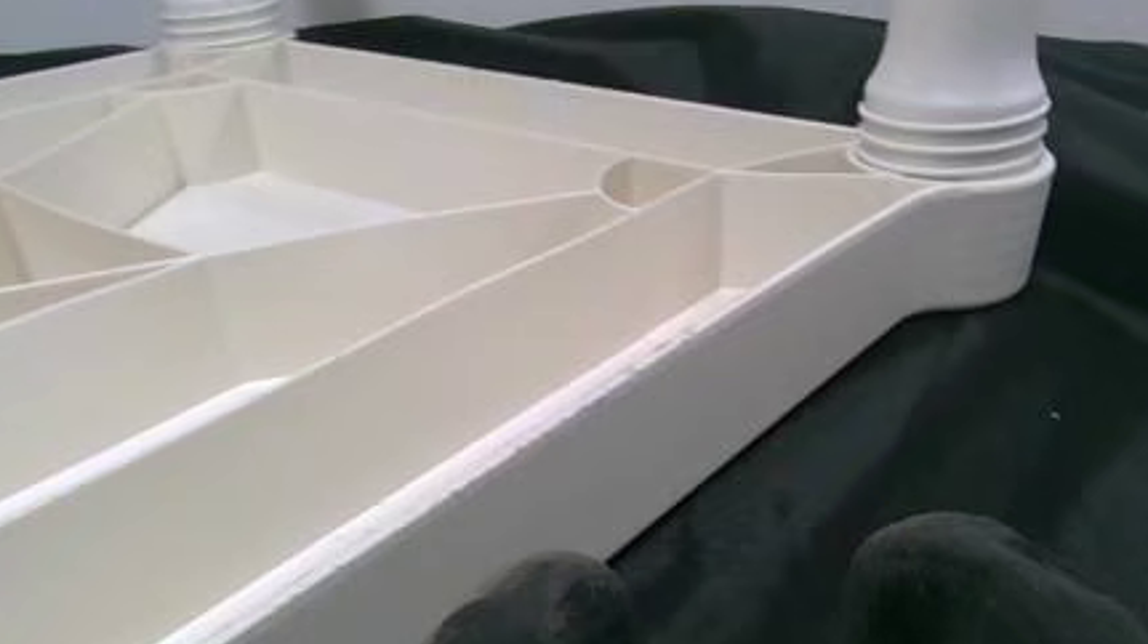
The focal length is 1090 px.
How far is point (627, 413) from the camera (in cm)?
17.7
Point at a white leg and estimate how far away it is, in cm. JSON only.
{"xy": [954, 99], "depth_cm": 22.8}
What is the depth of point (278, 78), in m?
0.398
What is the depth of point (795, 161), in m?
0.257
